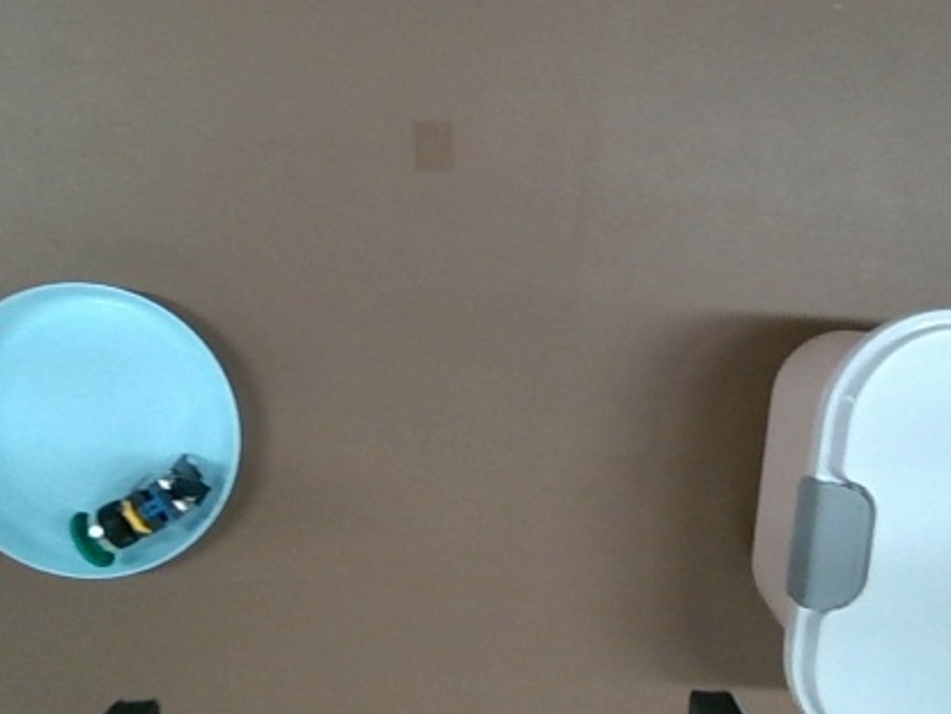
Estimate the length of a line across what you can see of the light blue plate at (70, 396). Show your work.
Real size ≈ 18.0 cm
Edges: (83, 285), (83, 577)
Size in pixels = 577 − 285 = 292 px
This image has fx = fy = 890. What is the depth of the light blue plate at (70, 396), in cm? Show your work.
Distance from the camera = focal length × real size ÷ size in pixels = 890 × 18.0 ÷ 292 = 54.9 cm
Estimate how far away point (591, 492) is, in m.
0.582
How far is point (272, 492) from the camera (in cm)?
56.9
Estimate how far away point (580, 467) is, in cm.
57.9
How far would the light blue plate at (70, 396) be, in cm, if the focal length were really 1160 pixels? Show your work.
Distance from the camera = focal length × real size ÷ size in pixels = 1160 × 18.0 ÷ 292 = 71.5 cm
